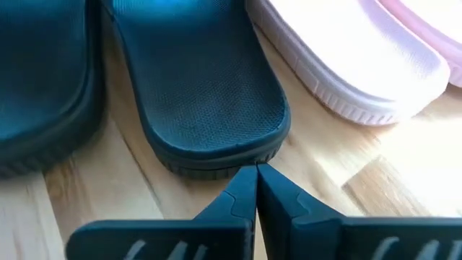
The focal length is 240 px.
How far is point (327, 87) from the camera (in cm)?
14.2
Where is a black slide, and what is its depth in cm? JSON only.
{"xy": [212, 103], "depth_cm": 12.5}
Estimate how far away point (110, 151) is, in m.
0.134
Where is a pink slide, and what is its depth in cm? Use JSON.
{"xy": [430, 16], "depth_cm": 17.3}
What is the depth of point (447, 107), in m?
0.164
